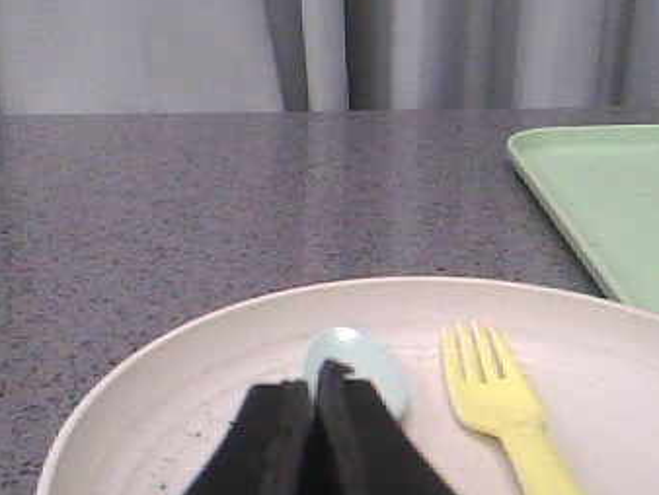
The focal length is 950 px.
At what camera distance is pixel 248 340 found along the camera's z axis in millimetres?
305

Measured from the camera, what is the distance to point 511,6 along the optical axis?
0.641 metres

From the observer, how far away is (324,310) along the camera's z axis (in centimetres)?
32.0

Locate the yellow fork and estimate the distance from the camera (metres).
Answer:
(527, 462), 0.263 metres

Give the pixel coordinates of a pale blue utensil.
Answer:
(365, 369)

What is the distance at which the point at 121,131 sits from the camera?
0.602 metres

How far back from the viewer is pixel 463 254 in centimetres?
41.8

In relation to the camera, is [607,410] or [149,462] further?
[607,410]

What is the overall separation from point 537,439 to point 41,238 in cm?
25.8

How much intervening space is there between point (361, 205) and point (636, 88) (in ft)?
0.968

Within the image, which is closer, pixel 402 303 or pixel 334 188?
pixel 402 303

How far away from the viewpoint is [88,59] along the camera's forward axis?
0.633m

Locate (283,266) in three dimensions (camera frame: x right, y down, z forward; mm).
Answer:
(-20, 8, 406)

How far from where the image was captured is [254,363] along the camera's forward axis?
1.000 feet

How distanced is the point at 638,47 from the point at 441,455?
1.541 ft

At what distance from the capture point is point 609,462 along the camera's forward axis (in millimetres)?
274

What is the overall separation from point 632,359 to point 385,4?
396mm

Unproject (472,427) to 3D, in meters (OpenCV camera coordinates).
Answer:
(0.042, 0.053, 0.285)

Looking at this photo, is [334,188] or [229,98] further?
[229,98]
